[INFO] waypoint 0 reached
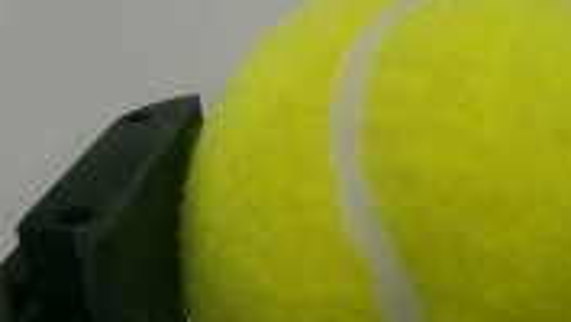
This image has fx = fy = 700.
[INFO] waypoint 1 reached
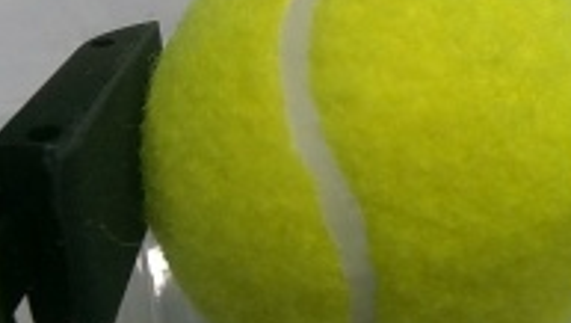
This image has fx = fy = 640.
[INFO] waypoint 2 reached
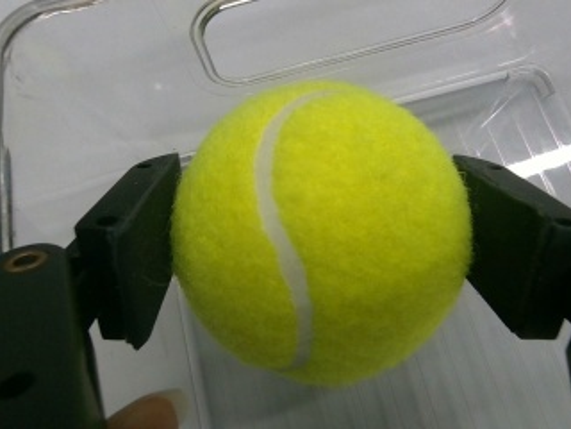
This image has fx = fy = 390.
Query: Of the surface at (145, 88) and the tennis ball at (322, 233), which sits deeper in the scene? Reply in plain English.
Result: Depth comparison of the surface at (145, 88) and the tennis ball at (322, 233): the farther is the surface at (145, 88).
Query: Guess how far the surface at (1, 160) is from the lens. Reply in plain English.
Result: Measured from the camera, the surface at (1, 160) is 15.9 cm away.
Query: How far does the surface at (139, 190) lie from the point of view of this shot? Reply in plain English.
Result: Relative to the camera, the surface at (139, 190) sits at a depth of 8.7 cm.
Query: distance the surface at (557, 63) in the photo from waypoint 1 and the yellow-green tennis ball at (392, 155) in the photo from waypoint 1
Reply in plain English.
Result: The distance separating the surface at (557, 63) in the photo from waypoint 1 and the yellow-green tennis ball at (392, 155) in the photo from waypoint 1 is roughly 2.4 cm.
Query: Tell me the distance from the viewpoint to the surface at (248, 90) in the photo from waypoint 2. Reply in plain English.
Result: The camera depth at the surface at (248, 90) in the photo from waypoint 2 is 15.8 cm.
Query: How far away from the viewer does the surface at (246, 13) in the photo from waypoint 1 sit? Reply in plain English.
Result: The surface at (246, 13) in the photo from waypoint 1 sits 7.9 cm from the camera.
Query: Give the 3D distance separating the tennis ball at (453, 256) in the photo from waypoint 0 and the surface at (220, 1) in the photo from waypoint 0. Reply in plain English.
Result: The straight-line distance between the tennis ball at (453, 256) in the photo from waypoint 0 and the surface at (220, 1) in the photo from waypoint 0 is 8.6 cm.
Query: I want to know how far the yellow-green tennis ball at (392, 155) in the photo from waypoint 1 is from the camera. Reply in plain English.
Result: The z-distance from the camera to the yellow-green tennis ball at (392, 155) in the photo from waypoint 1 is 7.1 cm.
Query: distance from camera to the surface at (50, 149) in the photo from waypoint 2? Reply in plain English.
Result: Looking through the camera, the surface at (50, 149) in the photo from waypoint 2 is about 15.9 cm away.
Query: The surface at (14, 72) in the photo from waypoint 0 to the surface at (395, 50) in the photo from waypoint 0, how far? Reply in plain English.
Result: The Euclidean distance from the surface at (14, 72) in the photo from waypoint 0 to the surface at (395, 50) in the photo from waypoint 0 measures 8.4 cm.
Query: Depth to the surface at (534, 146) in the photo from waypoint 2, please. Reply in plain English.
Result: Looking through the camera, the surface at (534, 146) in the photo from waypoint 2 is about 13.6 cm away.
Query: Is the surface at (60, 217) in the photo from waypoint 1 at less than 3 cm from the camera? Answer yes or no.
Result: No
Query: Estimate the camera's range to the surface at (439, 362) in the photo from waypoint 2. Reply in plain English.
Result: The distance between the lens and the surface at (439, 362) in the photo from waypoint 2 is 12.0 cm.
